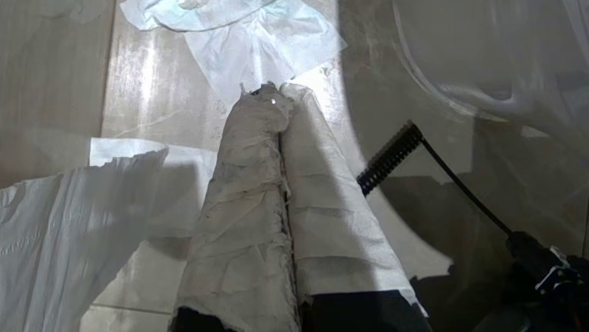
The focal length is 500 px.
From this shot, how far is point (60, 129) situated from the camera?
0.437m

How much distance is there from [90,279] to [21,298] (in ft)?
0.294

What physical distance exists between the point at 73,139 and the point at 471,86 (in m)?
0.422

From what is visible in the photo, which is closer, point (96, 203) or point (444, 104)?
point (96, 203)

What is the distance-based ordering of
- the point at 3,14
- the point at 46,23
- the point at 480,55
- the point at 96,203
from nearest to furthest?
the point at 96,203
the point at 3,14
the point at 46,23
the point at 480,55

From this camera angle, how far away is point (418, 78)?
0.613 m

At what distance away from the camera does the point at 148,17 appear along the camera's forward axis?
564 mm

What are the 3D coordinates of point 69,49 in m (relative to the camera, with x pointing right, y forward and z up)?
(-0.210, 0.431, 0.109)

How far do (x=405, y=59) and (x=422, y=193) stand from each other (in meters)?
0.163

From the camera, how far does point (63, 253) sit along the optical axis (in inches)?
8.46

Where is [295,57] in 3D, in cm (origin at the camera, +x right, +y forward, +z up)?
(0.1, 58.8, 13.0)

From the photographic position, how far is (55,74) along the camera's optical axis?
0.406m

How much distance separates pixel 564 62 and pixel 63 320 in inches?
12.21

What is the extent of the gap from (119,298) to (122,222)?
0.312 m

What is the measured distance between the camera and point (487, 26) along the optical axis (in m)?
0.457

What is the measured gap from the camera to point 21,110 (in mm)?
349

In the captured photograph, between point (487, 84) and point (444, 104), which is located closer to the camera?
point (487, 84)

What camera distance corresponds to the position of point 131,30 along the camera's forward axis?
0.568 meters

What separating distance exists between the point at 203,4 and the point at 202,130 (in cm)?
15.1

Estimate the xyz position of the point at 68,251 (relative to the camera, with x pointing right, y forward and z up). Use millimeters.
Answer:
(-105, 220, -40)

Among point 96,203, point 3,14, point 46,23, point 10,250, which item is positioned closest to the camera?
point 10,250

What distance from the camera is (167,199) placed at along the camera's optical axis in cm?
58.0

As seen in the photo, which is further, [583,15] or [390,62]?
[390,62]
